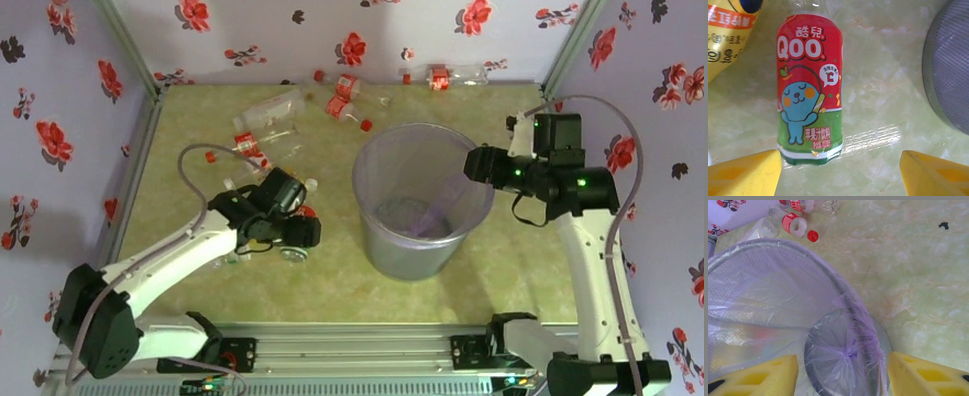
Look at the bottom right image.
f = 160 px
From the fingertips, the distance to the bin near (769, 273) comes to 0.16m.
